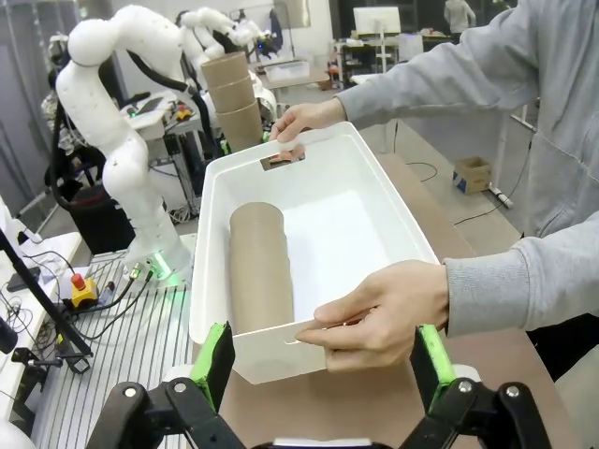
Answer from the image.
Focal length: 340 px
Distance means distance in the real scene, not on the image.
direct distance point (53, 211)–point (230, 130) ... 3.76 m
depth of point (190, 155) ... 2.44 m
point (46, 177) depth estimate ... 2.37 m
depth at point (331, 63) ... 4.90 m
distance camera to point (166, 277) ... 0.93 m
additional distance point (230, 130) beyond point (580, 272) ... 0.41 m
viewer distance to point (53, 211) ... 3.21 m
